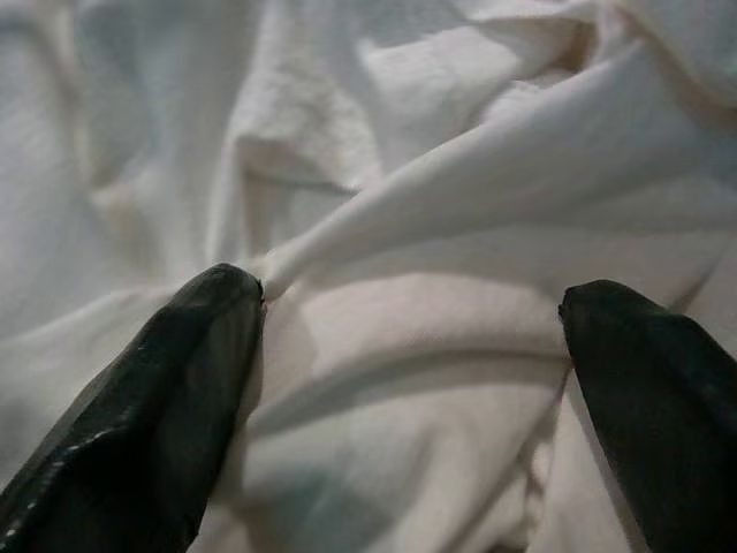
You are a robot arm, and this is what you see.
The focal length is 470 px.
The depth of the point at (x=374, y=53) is 9.7 centimetres.
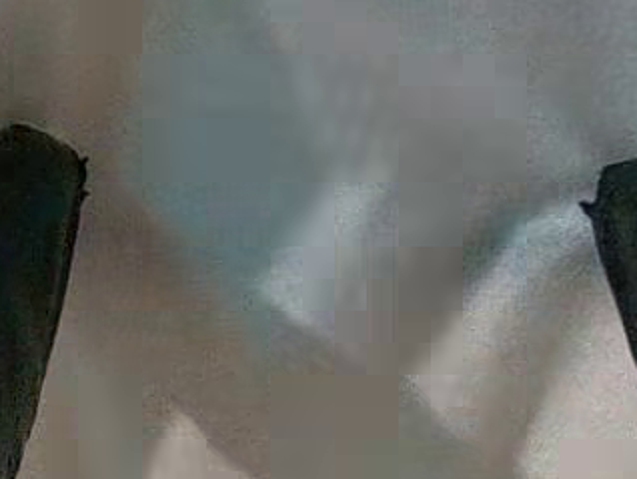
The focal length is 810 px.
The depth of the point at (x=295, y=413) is 12.3 centimetres.
